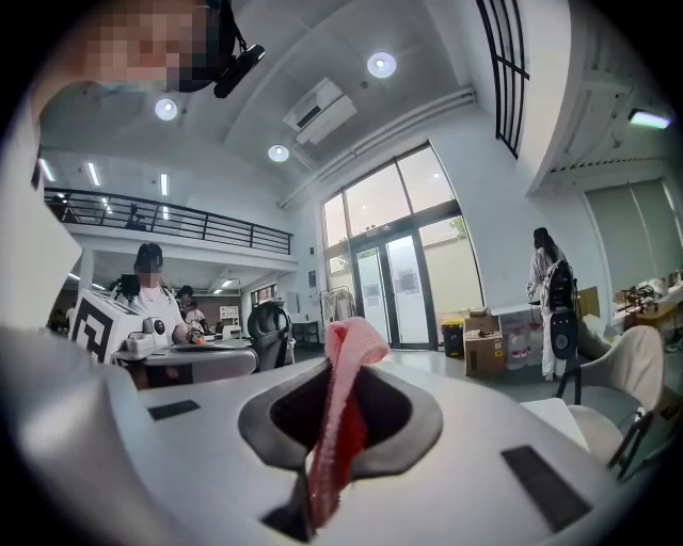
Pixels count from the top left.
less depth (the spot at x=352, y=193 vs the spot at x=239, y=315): spot at x=352, y=193
